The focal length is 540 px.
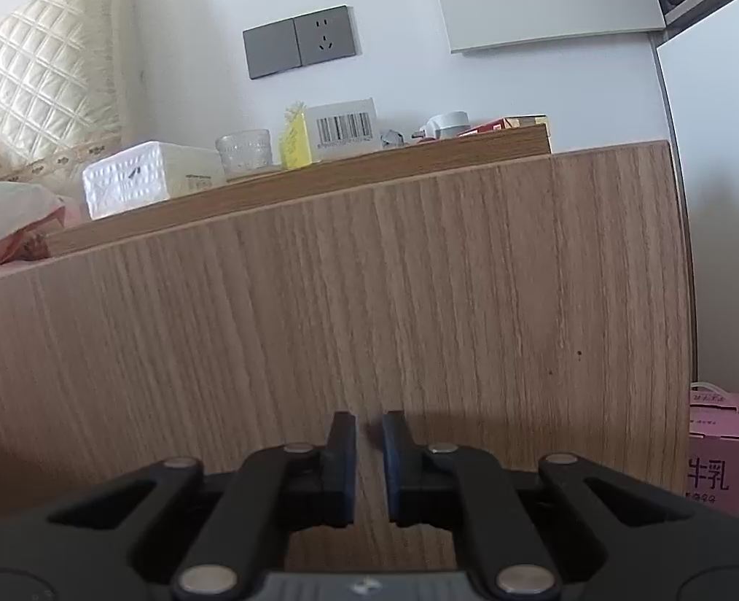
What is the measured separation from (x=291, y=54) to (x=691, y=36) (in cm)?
60.5

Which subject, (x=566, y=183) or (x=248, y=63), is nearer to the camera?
(x=566, y=183)

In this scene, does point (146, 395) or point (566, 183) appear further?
point (146, 395)

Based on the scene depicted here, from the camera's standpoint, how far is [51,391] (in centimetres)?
17.0

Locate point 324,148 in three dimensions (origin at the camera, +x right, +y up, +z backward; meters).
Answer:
(-0.031, 0.105, -0.363)

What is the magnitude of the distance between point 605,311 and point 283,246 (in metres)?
0.086

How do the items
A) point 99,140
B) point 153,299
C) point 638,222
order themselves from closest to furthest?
point 638,222 < point 153,299 < point 99,140

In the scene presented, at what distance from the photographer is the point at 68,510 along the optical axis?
7.0 centimetres

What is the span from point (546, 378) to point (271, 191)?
0.279 m

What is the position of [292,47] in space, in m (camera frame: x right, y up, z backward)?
(-0.122, 0.403, -0.792)

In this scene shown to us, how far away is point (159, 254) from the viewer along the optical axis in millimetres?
148

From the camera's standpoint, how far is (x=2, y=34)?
2.340 feet

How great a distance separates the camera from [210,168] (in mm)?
524

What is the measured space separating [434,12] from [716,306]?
62.7 cm

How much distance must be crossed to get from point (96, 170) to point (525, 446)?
0.451m

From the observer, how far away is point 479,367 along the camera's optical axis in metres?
0.139

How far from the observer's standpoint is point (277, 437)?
153 millimetres

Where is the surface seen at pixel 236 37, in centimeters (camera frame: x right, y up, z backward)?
(-21.8, 43.1, -79.8)

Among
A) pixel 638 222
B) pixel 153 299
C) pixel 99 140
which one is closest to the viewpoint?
pixel 638 222

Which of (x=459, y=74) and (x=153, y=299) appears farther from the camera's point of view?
(x=459, y=74)

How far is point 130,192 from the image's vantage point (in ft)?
1.448

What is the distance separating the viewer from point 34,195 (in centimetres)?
57.2
